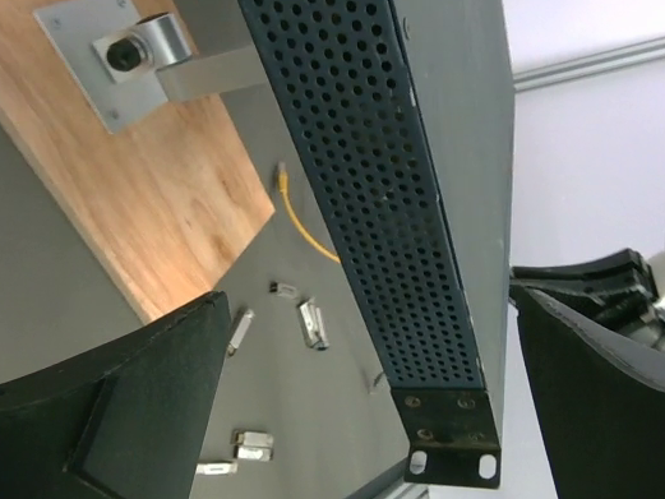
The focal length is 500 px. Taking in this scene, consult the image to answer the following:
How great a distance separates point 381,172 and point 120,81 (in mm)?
343

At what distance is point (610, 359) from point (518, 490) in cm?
93.6

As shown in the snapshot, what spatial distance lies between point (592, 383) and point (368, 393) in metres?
0.731

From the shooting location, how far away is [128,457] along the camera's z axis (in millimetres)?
95

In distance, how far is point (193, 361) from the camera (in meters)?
0.126

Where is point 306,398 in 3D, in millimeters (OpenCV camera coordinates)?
(-32, 190, 644)

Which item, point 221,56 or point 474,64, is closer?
point 474,64

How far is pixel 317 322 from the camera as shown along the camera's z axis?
0.671 m

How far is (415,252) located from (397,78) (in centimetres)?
6.0

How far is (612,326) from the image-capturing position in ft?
1.403

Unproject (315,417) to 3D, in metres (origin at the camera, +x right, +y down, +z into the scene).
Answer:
(-0.021, 0.220, 0.658)

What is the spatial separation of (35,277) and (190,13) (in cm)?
31.8

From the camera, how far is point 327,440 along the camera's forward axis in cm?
67.4

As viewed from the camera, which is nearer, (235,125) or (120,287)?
(120,287)

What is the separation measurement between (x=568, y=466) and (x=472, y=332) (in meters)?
0.081

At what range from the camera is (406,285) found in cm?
18.3

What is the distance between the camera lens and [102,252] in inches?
15.83

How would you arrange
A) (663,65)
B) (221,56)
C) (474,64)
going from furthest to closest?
(663,65)
(221,56)
(474,64)

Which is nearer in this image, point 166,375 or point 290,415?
point 166,375

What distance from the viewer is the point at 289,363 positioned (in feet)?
2.030

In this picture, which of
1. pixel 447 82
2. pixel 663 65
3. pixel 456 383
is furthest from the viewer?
pixel 663 65

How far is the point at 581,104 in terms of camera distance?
2.941 feet

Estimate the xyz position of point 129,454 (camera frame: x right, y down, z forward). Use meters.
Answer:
(-0.037, 0.038, 0.095)
